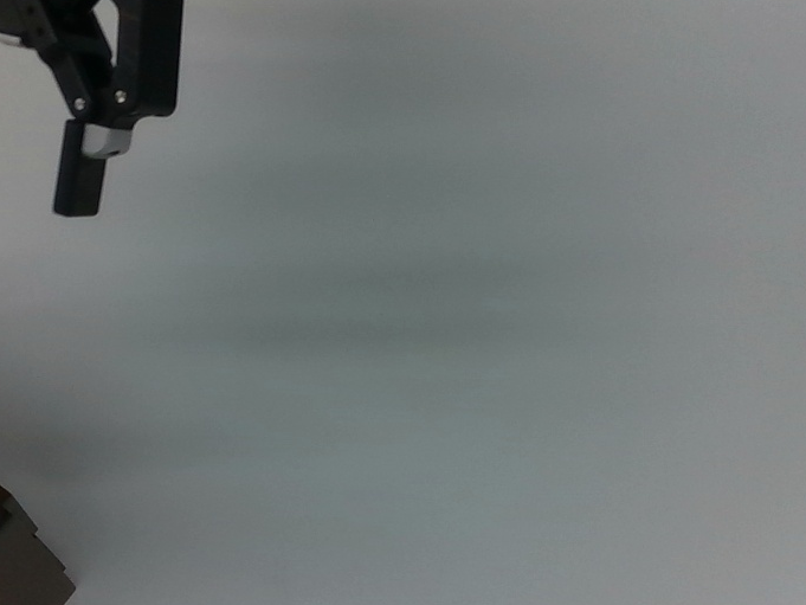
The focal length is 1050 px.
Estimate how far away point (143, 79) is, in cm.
41.1
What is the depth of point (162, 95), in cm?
40.9
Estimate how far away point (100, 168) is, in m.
0.41
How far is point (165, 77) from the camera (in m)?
0.41
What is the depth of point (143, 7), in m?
0.39
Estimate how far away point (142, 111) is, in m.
0.40
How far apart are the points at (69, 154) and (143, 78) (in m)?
0.04
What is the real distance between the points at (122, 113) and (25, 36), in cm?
5.2
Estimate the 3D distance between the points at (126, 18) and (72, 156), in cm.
5.8
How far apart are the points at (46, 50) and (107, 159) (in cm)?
4.6
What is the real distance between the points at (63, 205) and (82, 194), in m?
0.008
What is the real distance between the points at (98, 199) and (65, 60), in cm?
5.5
